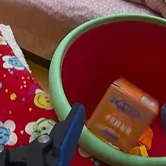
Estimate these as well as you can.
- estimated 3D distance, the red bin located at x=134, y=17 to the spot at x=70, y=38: 123 millimeters
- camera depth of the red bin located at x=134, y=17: 256 millimeters
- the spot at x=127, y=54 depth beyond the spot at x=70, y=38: 86 millimeters
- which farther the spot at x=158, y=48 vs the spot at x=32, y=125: The spot at x=158, y=48
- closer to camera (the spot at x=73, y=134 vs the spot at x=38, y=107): The spot at x=73, y=134
